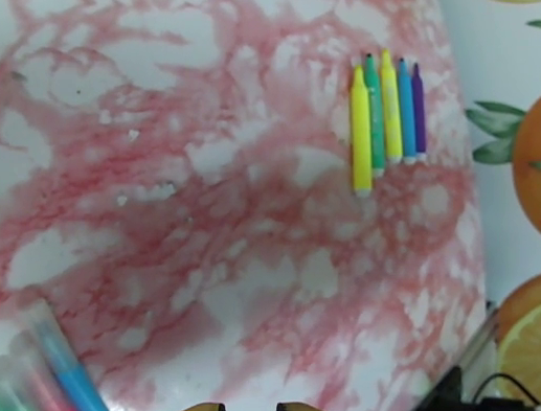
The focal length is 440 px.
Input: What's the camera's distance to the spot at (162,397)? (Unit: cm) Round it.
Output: 24 cm.
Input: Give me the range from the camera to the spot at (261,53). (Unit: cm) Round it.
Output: It's about 31 cm away.
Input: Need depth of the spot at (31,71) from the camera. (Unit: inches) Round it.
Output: Approximately 8 in.
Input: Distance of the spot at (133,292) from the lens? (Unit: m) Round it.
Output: It's 0.23 m away.
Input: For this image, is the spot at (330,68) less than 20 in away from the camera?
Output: Yes.
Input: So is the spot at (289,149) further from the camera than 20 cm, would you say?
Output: Yes.
